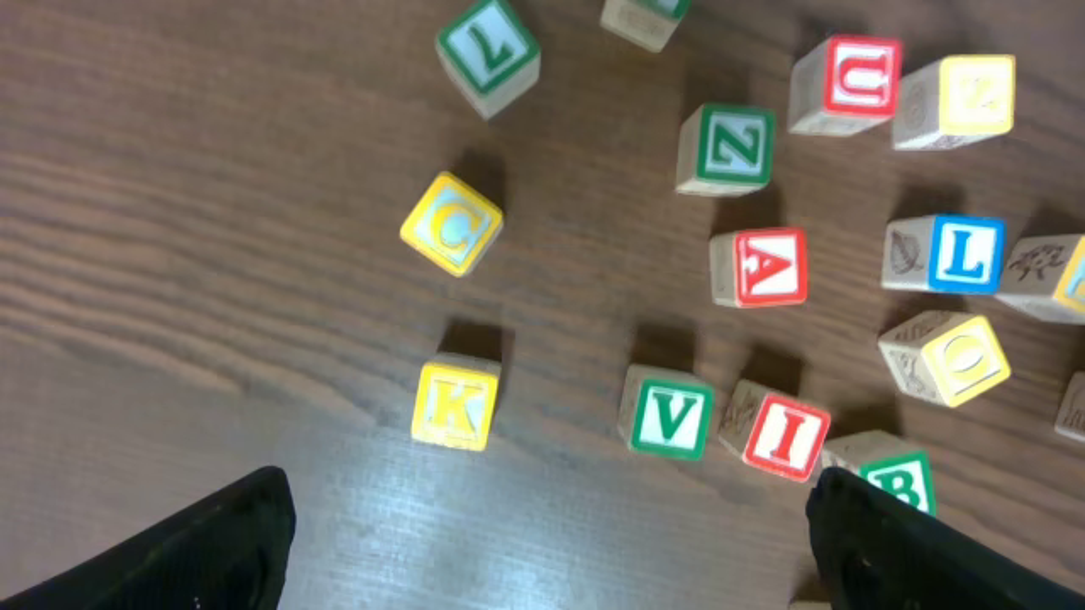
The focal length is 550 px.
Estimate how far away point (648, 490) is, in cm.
25.2
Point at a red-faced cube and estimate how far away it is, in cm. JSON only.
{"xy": [755, 256], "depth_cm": 21.7}
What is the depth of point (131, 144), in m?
0.234
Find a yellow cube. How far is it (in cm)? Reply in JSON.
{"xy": [450, 229], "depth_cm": 21.1}
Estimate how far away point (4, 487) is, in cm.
23.9
